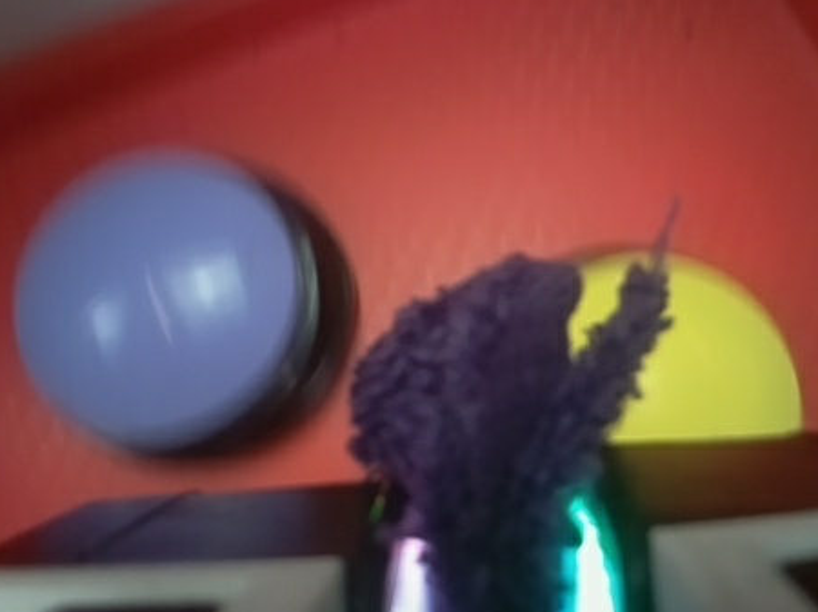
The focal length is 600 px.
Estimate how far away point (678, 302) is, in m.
0.148
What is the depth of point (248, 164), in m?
0.183
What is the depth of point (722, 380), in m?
0.143
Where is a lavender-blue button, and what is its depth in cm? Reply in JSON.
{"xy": [162, 298], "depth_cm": 14.3}
